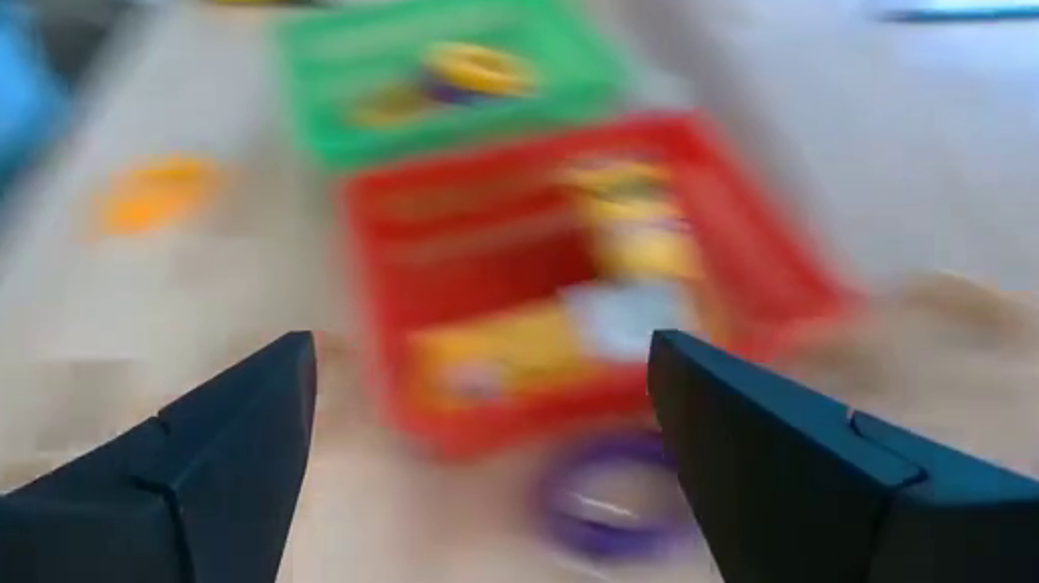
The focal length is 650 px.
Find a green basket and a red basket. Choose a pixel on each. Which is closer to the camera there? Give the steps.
Green basket: at (356, 49), depth ≈ 35.9 cm
Red basket: at (468, 231), depth ≈ 28.4 cm
Comparison: 28.4 < 35.9
Closer: red basket
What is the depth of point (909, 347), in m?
0.25
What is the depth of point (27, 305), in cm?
30.1
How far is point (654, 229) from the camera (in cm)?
25.2
